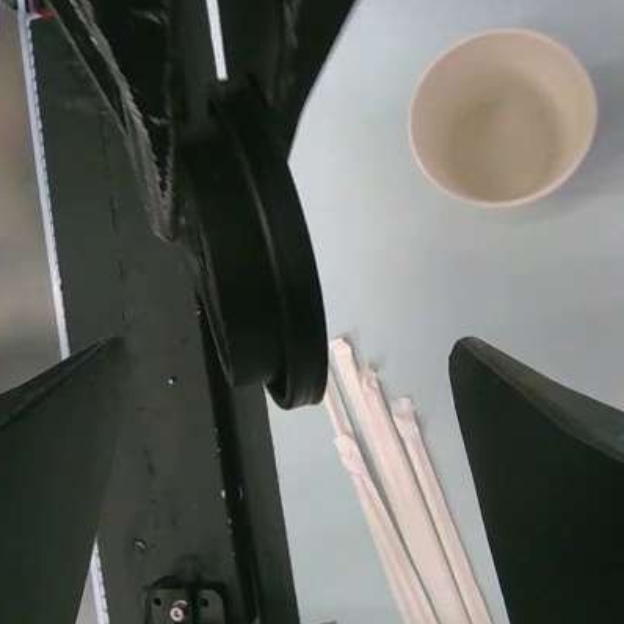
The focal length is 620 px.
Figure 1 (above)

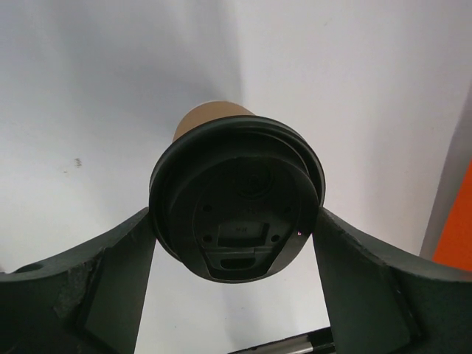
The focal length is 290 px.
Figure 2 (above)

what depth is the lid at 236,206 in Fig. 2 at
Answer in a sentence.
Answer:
The lid at 236,206 in Fig. 2 is at a depth of 12.7 cm.
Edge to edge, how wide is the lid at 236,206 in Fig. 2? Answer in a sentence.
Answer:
The width of the lid at 236,206 in Fig. 2 is 8.1 cm.
